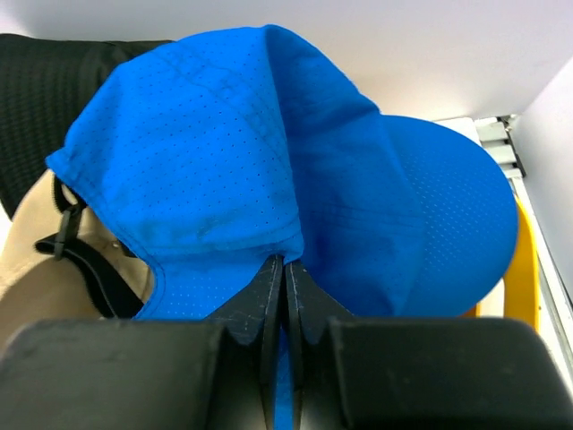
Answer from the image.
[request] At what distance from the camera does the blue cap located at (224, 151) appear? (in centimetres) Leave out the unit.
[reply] 13.3
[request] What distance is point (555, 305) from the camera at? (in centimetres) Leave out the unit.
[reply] 33.3
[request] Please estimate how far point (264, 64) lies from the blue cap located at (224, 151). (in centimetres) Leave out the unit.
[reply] 3.8
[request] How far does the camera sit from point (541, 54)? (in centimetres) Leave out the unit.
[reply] 31.5
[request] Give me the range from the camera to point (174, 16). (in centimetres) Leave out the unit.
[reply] 24.1
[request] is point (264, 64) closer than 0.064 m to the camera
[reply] nope
